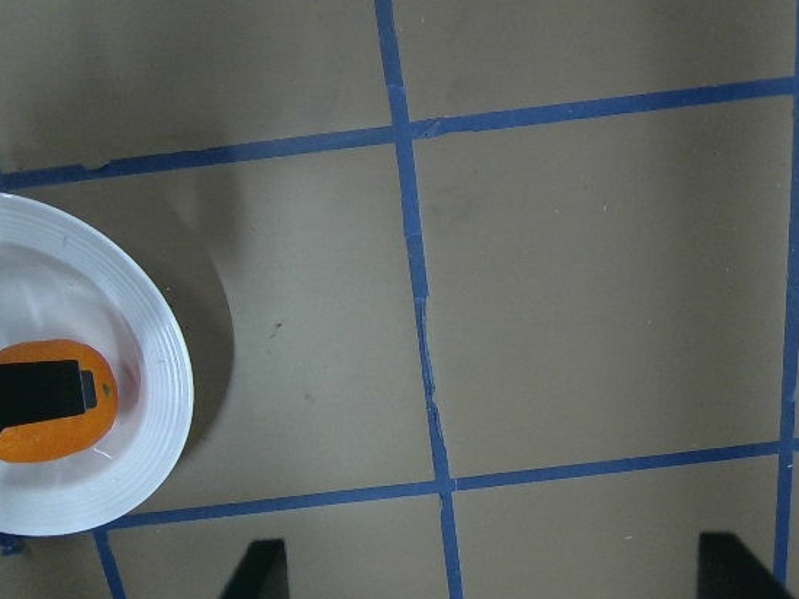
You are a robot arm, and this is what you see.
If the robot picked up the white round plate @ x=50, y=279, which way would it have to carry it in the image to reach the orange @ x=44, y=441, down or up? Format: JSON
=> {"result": "down"}
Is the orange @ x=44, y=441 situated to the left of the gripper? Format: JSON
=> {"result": true}
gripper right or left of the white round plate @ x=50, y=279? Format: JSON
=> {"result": "right"}
